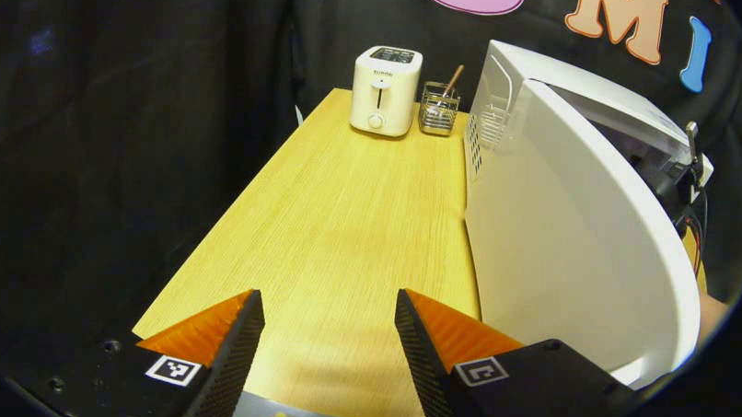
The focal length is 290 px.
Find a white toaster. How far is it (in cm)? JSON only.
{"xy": [388, 68], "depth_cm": 48.3}
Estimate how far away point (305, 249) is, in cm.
34.2
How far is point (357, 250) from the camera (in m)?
0.346
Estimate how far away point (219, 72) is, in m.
0.485
